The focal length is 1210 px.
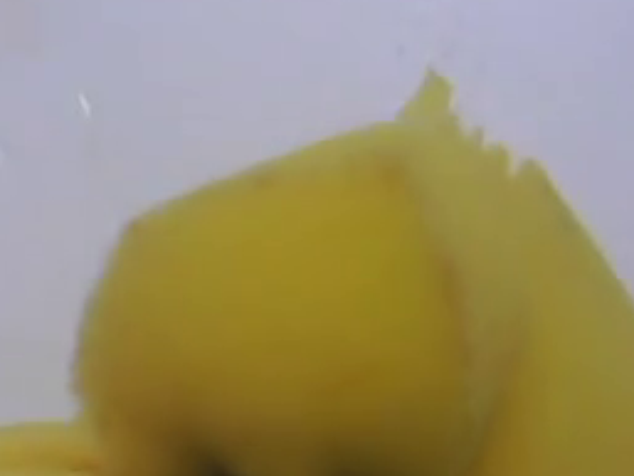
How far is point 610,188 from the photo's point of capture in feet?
0.526

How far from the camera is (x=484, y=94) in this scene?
0.165 meters

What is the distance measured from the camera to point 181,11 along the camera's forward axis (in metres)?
0.173

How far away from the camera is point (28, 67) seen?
0.571ft

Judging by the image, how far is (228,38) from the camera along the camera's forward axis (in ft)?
0.561

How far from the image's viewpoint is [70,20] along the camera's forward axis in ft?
0.573

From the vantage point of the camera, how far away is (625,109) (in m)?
0.162

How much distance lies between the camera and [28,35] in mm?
175
